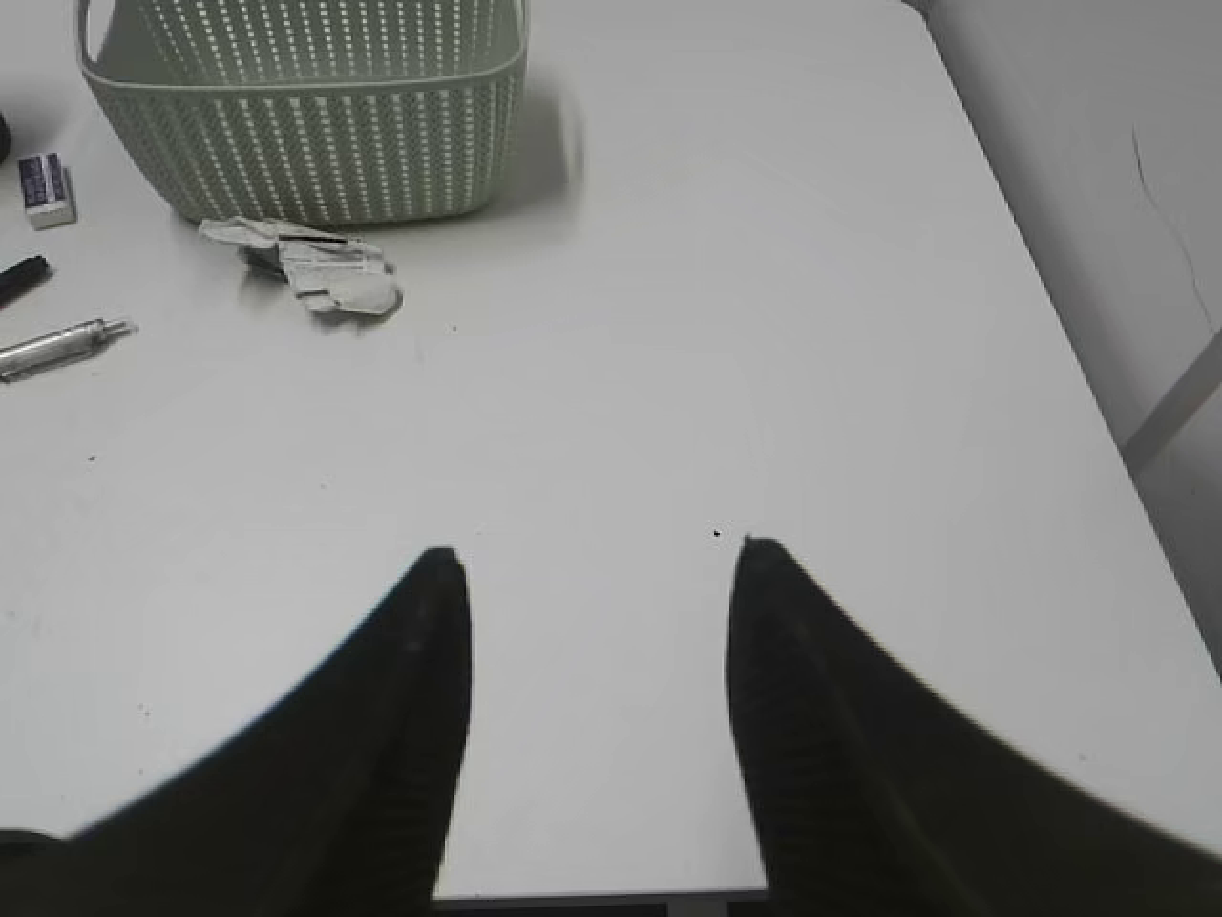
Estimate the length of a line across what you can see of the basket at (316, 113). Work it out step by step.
Actual span ≈ 17.9 cm
Edges: (105, 112), (516, 112)
Apparent span = 516 - 105 = 411 px
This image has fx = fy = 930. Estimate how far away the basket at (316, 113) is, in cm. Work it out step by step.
Distance = focal length * actual span / apparent span = 930 * 17.9 / 411 = 40.5 cm
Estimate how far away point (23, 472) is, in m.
0.39
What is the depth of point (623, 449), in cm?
41.2
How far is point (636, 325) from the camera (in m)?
0.46
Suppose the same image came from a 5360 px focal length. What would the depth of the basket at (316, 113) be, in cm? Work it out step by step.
Distance = focal length * actual span / apparent span = 5360 * 17.9 / 411 = 233.4 cm
